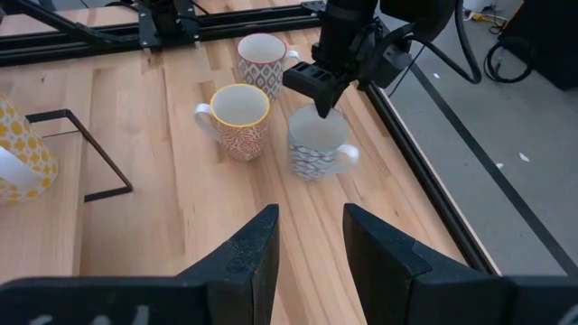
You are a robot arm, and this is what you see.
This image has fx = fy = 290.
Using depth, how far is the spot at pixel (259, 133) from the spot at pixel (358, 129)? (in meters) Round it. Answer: 0.21 m
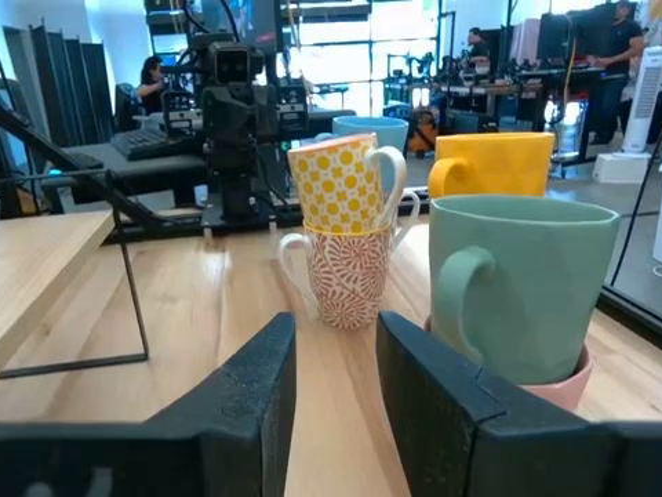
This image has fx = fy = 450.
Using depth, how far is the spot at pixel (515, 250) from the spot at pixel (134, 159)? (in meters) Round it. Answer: 1.05 m
